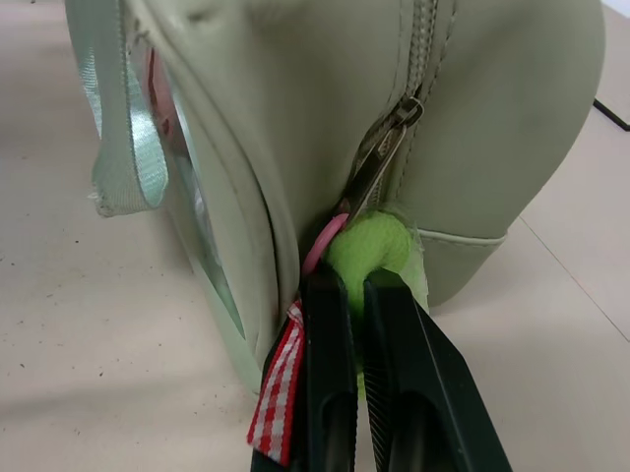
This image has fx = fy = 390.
The z-distance from the camera to point (120,317) is 17.1 cm.
The camera depth at the lime-green plush keychain at (369,247) is 8.5 cm.
The depth of the red-and-white checked ribbon at (277,398) is 6.0 cm.
